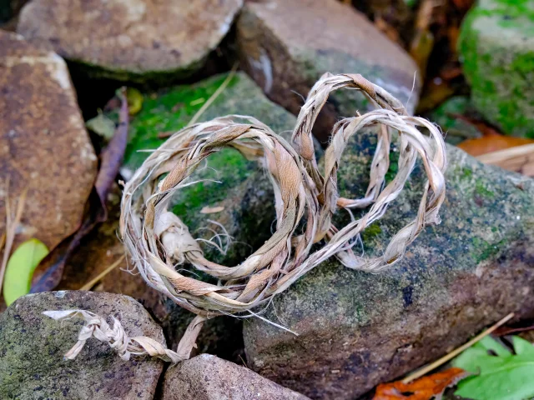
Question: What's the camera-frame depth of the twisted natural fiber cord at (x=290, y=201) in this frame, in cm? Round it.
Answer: ~25 centimeters

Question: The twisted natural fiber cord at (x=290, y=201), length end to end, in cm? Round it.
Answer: ~11 centimeters

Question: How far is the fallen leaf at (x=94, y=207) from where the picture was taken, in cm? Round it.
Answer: ~32 centimeters

